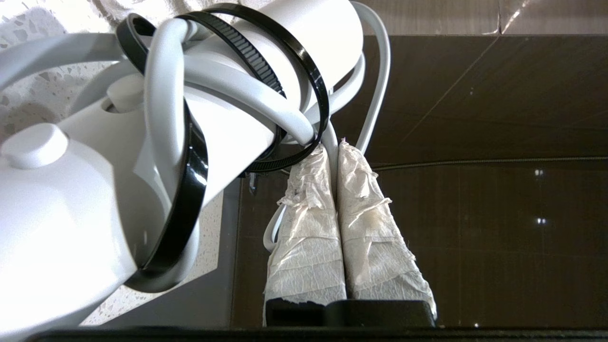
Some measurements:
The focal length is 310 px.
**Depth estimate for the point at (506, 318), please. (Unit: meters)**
1.056

